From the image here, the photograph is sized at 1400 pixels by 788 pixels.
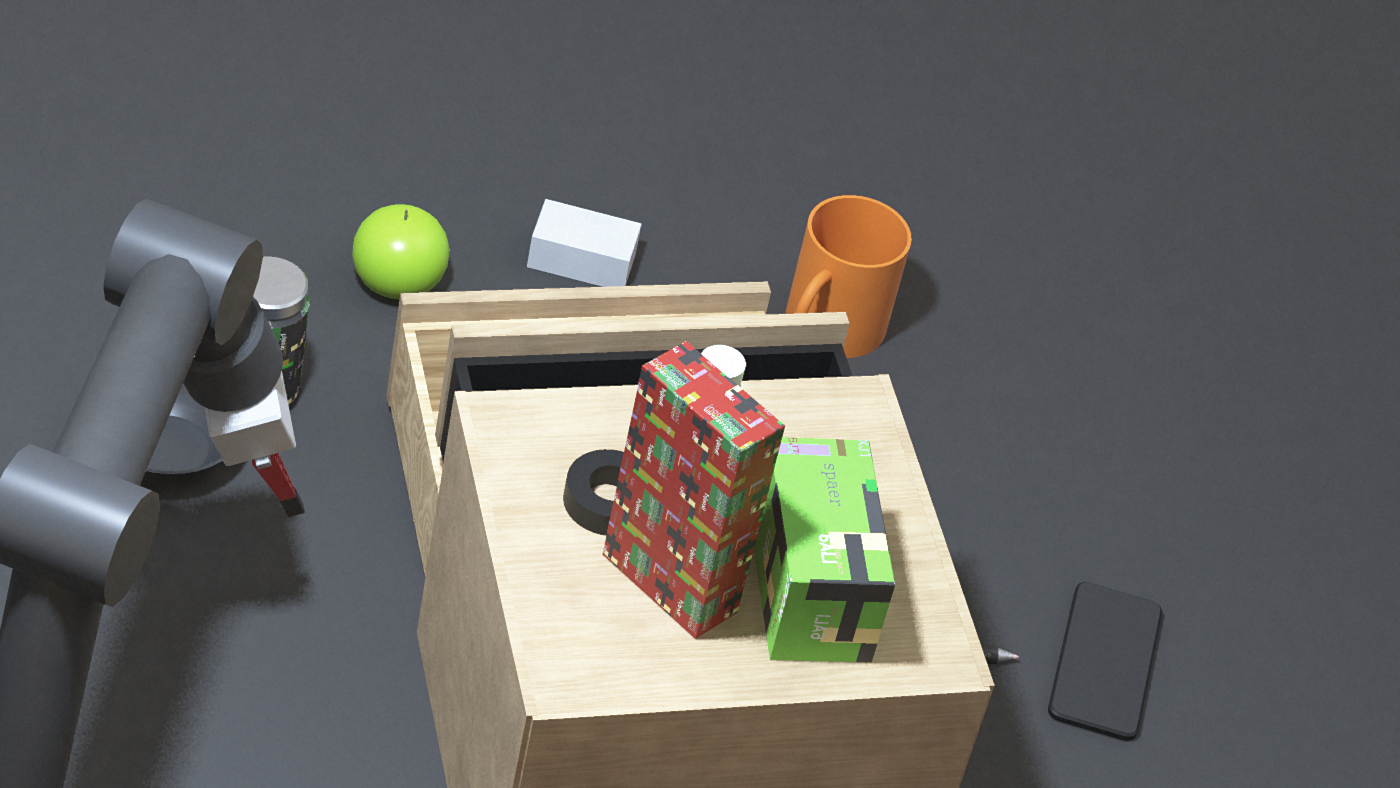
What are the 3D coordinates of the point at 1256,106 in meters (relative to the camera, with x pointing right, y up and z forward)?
(0.510, 0.264, 3.142)

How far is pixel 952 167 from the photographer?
301.3 cm

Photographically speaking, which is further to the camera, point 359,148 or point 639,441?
point 359,148

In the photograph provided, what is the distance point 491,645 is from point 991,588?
538mm

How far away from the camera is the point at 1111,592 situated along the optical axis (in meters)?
2.673

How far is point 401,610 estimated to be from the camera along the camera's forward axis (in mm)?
2554

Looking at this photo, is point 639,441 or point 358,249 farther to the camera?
point 358,249

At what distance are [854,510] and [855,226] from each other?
24.90 inches

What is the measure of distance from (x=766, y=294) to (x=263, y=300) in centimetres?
39.4

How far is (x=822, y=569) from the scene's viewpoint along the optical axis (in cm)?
219.2

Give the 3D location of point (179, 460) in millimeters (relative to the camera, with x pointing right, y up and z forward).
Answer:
(-398, -51, 2618)

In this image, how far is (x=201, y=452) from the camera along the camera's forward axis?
262.8cm

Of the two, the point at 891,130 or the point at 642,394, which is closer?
the point at 642,394

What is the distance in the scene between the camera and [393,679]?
250.7 cm

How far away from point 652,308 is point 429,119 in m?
0.380

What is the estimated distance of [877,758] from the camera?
2.278 meters

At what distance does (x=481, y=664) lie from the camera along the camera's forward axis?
230.7 cm
